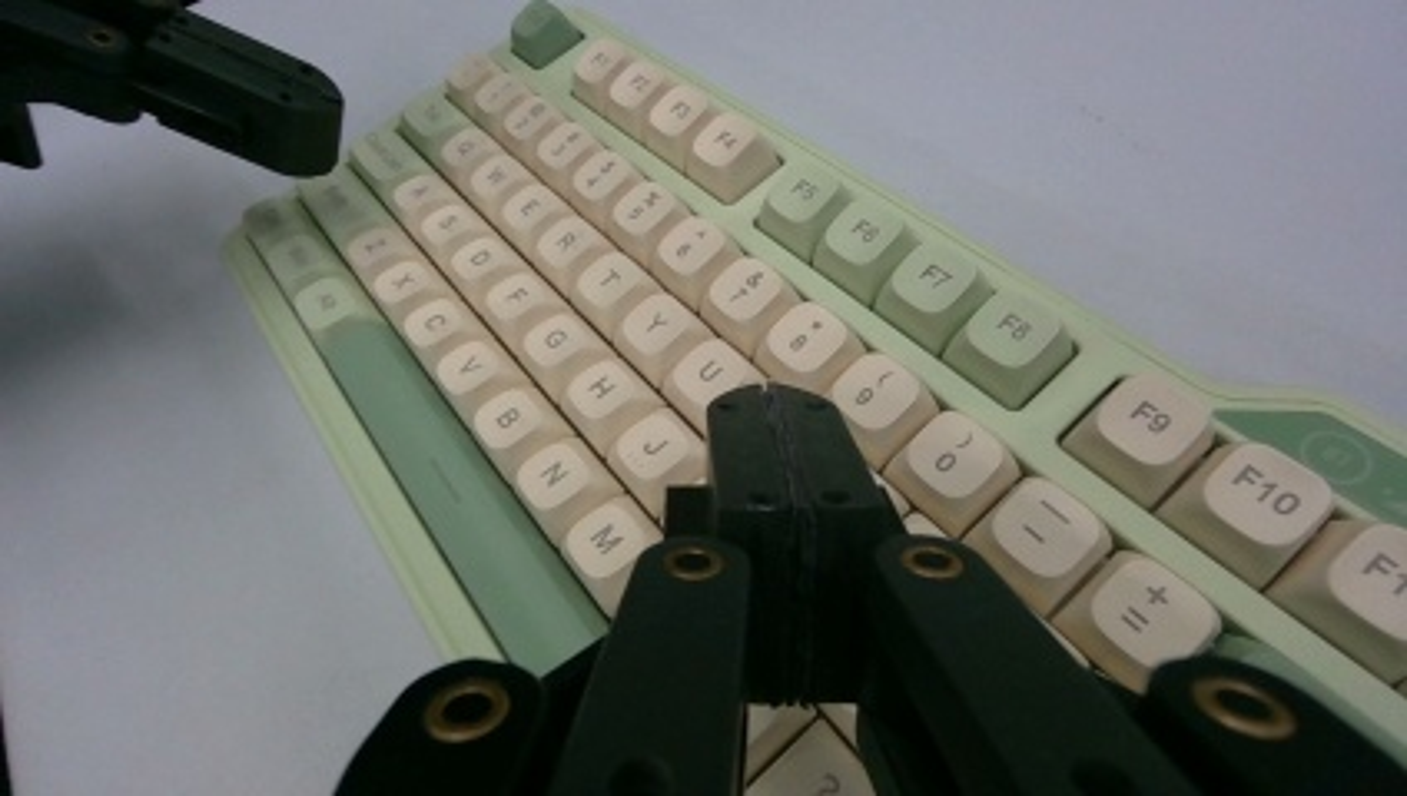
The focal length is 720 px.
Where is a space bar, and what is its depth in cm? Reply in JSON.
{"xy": [539, 611], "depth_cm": 13.3}
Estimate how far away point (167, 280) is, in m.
0.251
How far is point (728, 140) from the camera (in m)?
0.180
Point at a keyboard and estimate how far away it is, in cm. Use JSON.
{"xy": [579, 253], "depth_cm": 17.8}
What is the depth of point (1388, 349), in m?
0.161
